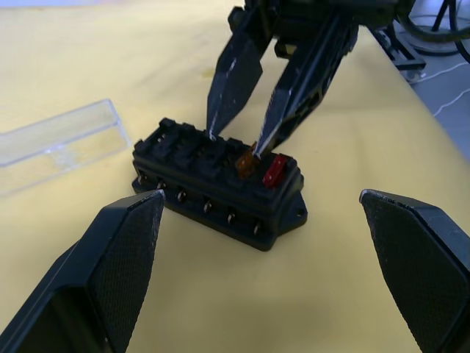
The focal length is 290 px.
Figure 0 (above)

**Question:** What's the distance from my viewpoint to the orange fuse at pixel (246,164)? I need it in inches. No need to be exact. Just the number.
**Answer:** 6

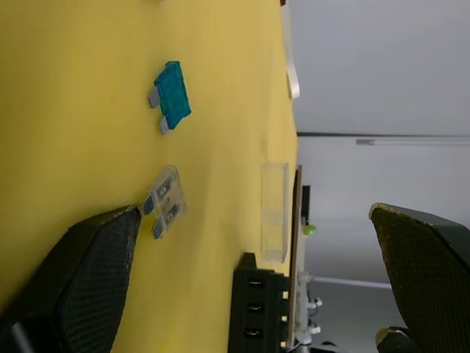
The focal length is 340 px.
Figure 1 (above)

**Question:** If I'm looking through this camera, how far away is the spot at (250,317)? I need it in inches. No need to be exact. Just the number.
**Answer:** 8

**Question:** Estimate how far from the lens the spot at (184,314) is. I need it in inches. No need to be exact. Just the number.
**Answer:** 5

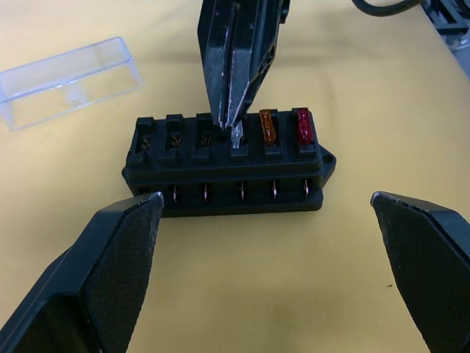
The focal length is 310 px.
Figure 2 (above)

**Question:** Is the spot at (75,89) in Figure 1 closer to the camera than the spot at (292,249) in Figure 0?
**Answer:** Yes.

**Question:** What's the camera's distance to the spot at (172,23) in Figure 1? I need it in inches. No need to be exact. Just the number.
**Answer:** 5

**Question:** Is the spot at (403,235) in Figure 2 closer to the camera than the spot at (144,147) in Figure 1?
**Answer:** Yes.

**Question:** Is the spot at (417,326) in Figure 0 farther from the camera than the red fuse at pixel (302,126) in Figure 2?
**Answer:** No.

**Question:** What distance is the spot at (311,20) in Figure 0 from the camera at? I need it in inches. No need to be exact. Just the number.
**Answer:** 5

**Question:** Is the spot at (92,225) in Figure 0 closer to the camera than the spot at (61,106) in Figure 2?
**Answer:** Yes.

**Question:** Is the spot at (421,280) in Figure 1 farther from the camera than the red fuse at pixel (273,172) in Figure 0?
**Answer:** No.

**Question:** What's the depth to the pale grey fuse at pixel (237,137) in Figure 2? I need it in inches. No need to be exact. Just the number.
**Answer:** 6

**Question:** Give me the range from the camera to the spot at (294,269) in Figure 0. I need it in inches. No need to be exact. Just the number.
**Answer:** 5

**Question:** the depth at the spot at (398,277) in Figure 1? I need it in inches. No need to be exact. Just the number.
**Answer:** 3

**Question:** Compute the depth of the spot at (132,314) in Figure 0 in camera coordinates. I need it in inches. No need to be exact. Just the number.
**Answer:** 3

